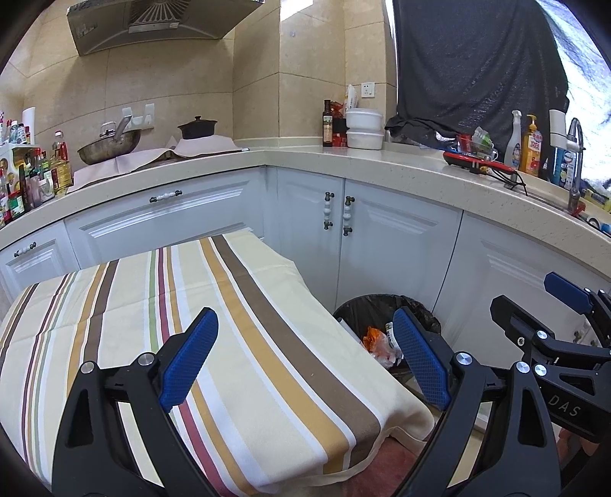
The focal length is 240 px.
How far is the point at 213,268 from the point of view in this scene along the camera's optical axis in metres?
0.42

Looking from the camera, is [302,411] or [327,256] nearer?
[302,411]

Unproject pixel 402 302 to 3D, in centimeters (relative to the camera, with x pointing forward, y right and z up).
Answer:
(59.1, 25.9, -15.0)

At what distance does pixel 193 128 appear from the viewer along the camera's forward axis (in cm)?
86.3

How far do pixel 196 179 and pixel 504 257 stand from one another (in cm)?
90.8

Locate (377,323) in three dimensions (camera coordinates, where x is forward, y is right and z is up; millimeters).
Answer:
(600, 192, -206)

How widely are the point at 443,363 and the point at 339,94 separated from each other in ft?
4.41

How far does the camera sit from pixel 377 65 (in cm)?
89.9

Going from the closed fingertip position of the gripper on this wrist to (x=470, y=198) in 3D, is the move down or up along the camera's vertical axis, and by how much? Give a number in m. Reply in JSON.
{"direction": "up", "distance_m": 0.130}

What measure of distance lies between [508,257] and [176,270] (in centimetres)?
67.9

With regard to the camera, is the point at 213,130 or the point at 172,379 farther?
the point at 213,130

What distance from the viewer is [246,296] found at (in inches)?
13.85

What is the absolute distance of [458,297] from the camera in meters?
0.47

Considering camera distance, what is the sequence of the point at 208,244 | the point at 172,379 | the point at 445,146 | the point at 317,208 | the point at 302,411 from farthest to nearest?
1. the point at 445,146
2. the point at 317,208
3. the point at 208,244
4. the point at 302,411
5. the point at 172,379

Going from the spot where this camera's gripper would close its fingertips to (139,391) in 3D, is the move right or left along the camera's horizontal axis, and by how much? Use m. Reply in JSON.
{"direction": "left", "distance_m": 0.054}

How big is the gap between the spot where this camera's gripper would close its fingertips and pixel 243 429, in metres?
0.15

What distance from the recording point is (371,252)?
65.1cm

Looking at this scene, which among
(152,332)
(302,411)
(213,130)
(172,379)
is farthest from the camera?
(213,130)

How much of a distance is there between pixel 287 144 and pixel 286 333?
0.91 m

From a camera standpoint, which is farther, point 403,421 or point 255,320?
point 255,320

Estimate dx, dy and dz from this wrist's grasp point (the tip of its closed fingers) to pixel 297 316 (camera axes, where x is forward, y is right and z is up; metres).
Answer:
(0.186, -0.013, -0.061)

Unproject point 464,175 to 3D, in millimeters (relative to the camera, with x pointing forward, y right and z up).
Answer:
(455, 378, 173)

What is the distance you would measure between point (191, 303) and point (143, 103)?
1.19m

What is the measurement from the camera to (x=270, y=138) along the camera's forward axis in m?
1.00

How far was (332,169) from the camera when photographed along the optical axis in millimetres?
632

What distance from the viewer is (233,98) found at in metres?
1.16

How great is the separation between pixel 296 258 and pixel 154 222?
22.02 inches
